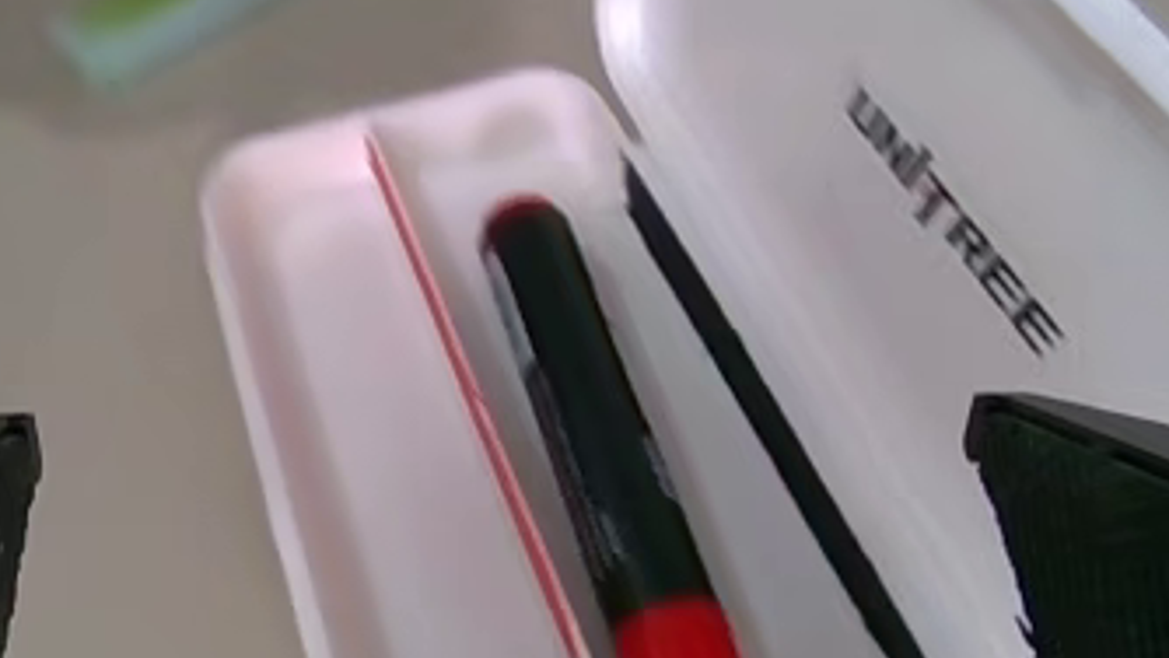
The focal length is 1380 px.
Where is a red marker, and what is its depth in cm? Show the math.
Location: (642, 558)
Opposite edges: (578, 538), (677, 503)
Apparent size = √((677 − 578)² + (538 − 503)²) = 105 px
Real size ≈ 1.7 cm
Depth = focal length × real size / apparent size = 1380 × 1.7 / 105 = 22.3 cm
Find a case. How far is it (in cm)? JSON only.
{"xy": [946, 173], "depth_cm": 19.7}
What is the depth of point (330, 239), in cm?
28.7
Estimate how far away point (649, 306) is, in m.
0.267
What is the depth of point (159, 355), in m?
0.275
